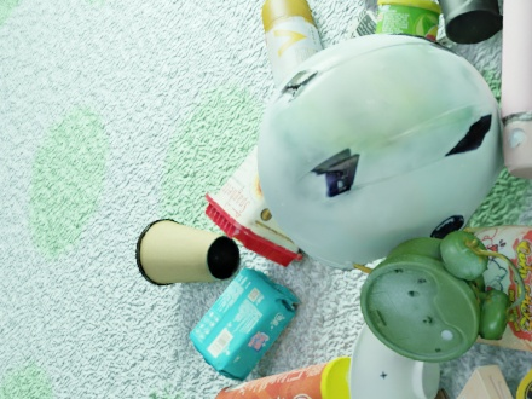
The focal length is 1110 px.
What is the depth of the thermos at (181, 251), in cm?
147.5
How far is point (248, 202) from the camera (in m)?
1.283
